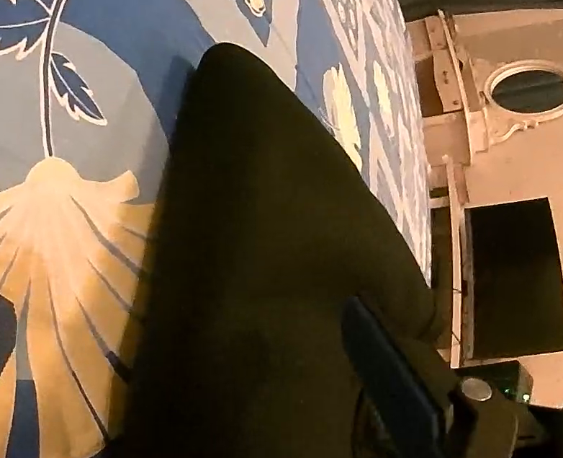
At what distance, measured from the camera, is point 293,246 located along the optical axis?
0.170 meters

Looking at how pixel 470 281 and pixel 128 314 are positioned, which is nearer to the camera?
pixel 128 314

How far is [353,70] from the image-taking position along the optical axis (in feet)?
1.694

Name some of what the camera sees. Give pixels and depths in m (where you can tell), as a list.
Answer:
- oval mirror [530, 89]
- dark screen [515, 280]: 1.934 m
- black pants [250, 309]: 0.153 m

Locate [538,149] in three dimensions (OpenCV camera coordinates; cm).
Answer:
(169.5, -43.5, 246.5)

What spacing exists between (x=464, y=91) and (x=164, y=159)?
2.719 meters

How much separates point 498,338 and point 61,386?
206.7cm

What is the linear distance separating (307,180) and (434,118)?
8.271 ft

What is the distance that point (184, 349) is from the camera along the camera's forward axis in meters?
0.137

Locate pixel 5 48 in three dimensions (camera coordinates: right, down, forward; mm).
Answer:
(-73, -48, 95)

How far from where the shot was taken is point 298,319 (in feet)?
0.541

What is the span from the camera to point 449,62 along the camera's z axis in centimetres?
259.9

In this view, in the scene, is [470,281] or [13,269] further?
[470,281]

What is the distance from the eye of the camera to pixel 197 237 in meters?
0.149

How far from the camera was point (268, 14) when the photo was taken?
0.273 m

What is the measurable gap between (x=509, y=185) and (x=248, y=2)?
263.2cm

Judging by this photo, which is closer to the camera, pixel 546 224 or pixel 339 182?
pixel 339 182

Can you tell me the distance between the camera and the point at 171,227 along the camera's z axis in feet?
0.495
